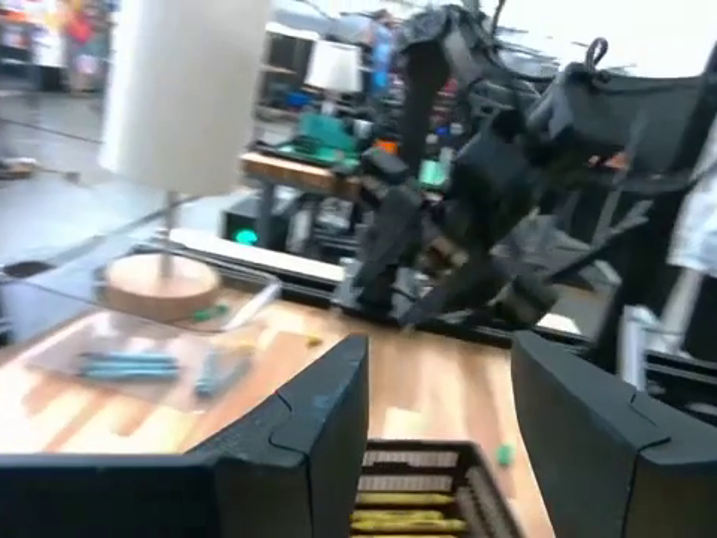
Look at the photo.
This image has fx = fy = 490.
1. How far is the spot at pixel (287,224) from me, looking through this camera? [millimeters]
2368
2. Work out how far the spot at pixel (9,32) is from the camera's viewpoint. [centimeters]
493.3
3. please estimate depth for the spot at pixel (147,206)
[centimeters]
380.6
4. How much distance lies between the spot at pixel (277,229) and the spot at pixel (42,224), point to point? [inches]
73.2
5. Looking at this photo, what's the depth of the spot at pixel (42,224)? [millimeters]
3130
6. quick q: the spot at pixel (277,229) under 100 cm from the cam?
no
